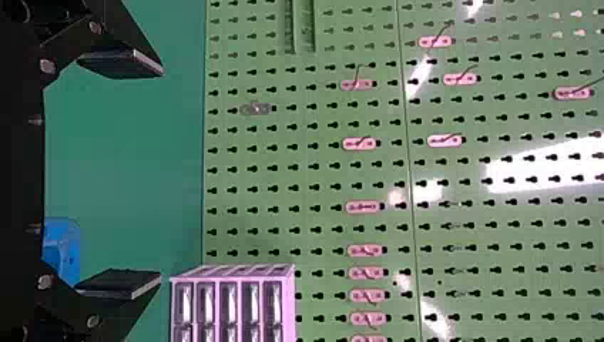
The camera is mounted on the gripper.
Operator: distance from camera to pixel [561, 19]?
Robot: around 739 millimetres
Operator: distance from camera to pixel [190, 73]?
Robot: around 699 millimetres
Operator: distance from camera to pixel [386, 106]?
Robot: around 742 millimetres
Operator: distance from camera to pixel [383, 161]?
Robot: around 726 millimetres
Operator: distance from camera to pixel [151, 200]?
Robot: around 527 millimetres
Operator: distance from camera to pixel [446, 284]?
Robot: around 683 millimetres
